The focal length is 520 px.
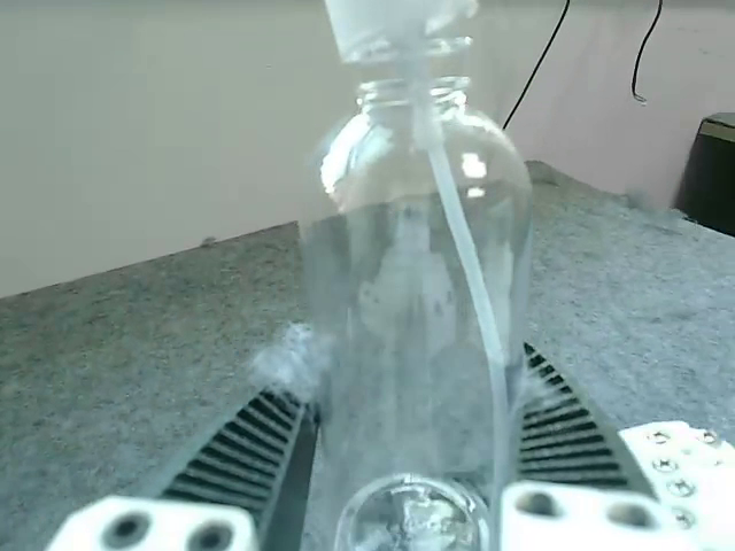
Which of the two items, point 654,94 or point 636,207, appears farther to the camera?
point 654,94

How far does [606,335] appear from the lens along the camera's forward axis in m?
0.393

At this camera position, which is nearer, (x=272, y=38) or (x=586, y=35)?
(x=272, y=38)

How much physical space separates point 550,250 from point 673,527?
462mm

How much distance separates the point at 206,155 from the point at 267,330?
0.549ft

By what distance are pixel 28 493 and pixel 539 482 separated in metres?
0.280

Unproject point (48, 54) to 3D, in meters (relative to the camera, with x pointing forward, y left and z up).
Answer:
(0.346, 0.213, 0.148)

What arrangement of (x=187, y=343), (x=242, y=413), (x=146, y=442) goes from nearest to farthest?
(x=242, y=413), (x=146, y=442), (x=187, y=343)

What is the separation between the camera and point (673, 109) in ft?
2.838

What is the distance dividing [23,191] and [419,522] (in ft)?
1.248

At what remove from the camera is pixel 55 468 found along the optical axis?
27.7cm

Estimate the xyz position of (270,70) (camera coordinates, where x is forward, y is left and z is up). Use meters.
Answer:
(0.447, 0.084, 0.177)

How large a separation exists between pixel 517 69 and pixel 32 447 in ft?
2.010

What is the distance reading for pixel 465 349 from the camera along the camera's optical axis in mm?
111

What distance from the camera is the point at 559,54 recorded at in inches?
26.01

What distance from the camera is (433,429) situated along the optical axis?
116 millimetres

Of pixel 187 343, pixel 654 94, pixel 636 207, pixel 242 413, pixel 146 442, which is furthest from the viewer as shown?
pixel 654 94

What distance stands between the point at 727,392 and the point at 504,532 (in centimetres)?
35.3

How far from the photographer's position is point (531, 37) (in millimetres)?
625

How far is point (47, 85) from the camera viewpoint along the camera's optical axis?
0.353m

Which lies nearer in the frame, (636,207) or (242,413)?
(242,413)

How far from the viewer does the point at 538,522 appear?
0.240 ft

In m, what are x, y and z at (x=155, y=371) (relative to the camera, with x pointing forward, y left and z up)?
(0.344, 0.140, -0.063)
